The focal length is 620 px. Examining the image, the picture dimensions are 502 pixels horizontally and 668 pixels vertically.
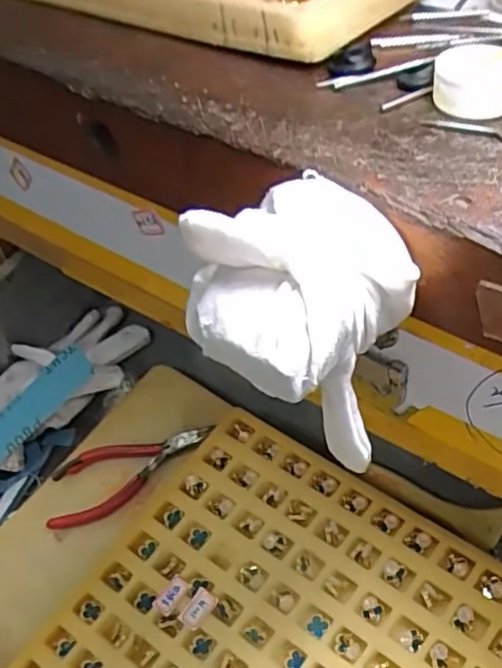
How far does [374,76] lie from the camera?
275 mm

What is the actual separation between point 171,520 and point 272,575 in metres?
0.081

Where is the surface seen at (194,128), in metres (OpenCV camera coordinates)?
(-0.017, -0.071, 0.266)

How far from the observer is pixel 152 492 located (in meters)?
0.436

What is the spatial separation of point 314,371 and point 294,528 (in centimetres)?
21.1

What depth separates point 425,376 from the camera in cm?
27.0

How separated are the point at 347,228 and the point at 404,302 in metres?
0.030

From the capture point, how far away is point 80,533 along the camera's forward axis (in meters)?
0.444

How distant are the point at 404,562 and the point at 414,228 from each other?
21.3cm

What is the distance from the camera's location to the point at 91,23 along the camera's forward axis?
35.5 cm

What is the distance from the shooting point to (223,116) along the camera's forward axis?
26.9 cm

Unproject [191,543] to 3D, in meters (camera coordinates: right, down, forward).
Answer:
(-0.038, 0.139, 0.394)

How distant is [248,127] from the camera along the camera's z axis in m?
0.258

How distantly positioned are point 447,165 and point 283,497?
0.239 m

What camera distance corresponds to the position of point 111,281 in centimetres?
43.4

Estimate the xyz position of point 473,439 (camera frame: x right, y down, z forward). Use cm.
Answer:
(10.4, 4.9, 27.0)

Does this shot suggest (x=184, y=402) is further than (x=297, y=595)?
Yes

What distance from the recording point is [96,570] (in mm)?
402

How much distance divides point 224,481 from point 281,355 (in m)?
0.238
